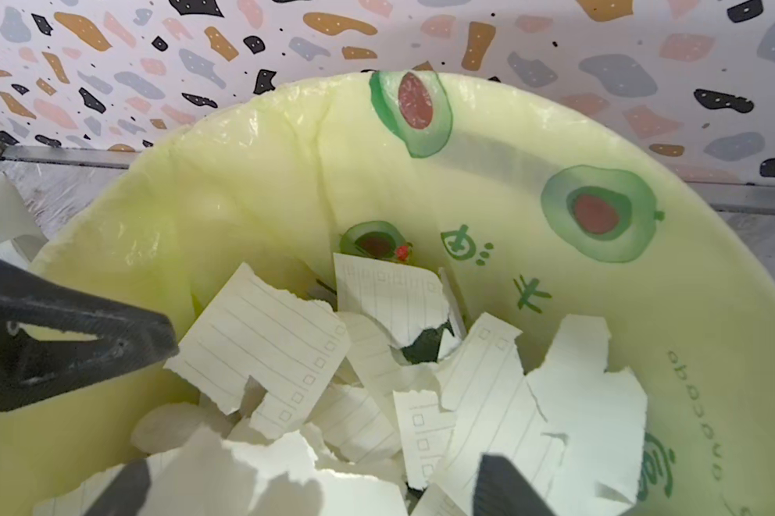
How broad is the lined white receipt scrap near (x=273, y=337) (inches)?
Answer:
2.7
